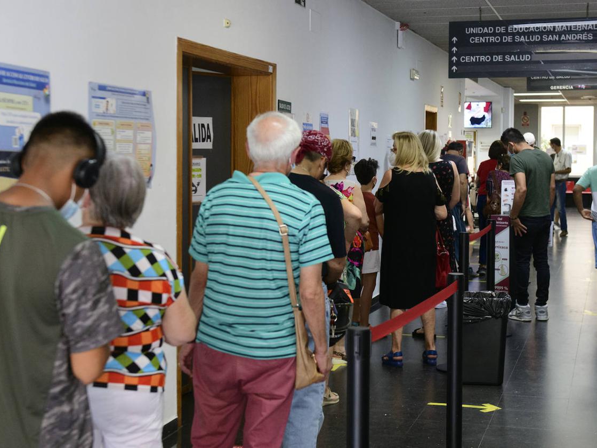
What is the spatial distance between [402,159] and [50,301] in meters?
3.83

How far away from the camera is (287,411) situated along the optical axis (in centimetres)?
259

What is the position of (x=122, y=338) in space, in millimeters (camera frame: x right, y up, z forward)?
(-466, -303, 2068)

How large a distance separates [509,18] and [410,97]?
4.79 ft

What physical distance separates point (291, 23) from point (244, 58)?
99 centimetres

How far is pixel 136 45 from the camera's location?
379 centimetres

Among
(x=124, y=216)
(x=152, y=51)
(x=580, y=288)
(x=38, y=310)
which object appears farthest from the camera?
(x=580, y=288)

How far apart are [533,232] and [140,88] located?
4578 mm

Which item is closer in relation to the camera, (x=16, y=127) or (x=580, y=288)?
(x=16, y=127)

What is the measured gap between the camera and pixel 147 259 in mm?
2053

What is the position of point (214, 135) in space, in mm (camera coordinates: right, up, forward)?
(-568, 596, 5248)

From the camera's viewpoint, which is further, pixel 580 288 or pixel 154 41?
pixel 580 288

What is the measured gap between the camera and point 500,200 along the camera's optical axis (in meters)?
7.96

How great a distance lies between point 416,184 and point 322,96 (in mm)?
1695

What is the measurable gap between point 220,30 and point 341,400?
235cm

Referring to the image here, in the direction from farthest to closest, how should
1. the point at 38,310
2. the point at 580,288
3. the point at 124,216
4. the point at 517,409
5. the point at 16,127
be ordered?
1. the point at 580,288
2. the point at 517,409
3. the point at 16,127
4. the point at 124,216
5. the point at 38,310

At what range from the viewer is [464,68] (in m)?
8.19

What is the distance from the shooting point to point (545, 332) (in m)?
6.77

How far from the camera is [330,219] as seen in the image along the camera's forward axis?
3240 millimetres

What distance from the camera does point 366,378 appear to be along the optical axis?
2481mm

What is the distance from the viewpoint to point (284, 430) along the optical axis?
2.66 metres

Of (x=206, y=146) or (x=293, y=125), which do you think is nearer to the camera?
(x=293, y=125)

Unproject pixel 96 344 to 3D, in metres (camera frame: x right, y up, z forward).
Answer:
(-0.45, -0.27, 1.75)
